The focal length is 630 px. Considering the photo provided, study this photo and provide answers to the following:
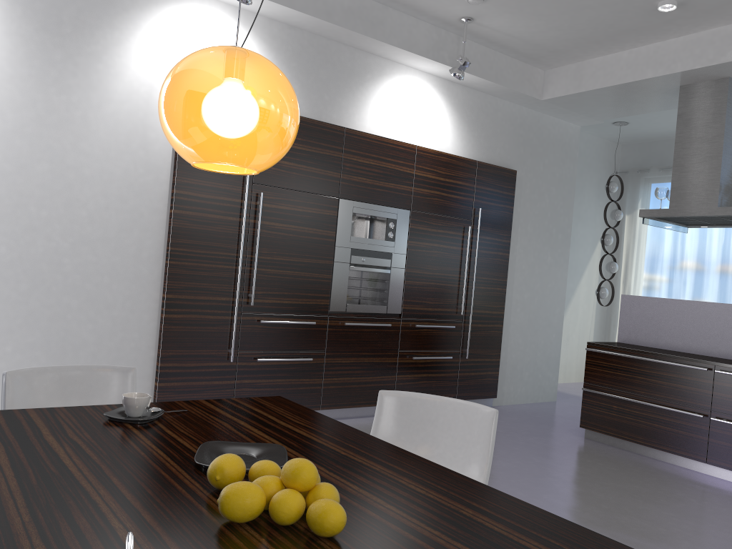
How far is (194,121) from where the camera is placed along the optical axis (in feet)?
4.89

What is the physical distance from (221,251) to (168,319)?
0.64m

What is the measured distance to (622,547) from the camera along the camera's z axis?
128 cm

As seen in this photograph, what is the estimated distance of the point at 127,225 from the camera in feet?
14.4

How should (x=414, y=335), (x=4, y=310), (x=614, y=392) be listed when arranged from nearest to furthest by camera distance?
(x=4, y=310) < (x=614, y=392) < (x=414, y=335)

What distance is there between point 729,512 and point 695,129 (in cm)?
322

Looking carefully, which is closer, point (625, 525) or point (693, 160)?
point (625, 525)

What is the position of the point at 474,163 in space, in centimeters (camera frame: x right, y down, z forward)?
(107, -110, 627)

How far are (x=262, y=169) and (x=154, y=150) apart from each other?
314cm

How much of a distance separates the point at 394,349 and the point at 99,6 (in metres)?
3.57

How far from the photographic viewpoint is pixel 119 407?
6.55 feet

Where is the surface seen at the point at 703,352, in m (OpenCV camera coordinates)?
(2.81, 0.65, 5.28)

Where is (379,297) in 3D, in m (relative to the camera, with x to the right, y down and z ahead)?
(0.12, 0.21, 5.66)

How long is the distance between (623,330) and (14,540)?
18.5 ft

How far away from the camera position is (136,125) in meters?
4.39

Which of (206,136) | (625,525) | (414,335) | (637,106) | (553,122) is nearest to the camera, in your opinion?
(206,136)

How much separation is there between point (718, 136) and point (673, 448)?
2.63 metres

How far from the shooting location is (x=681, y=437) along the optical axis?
490cm

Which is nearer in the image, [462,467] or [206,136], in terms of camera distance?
[206,136]

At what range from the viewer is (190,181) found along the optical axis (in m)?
4.58

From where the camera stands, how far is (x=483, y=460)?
2.44 meters

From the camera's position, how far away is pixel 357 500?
141cm
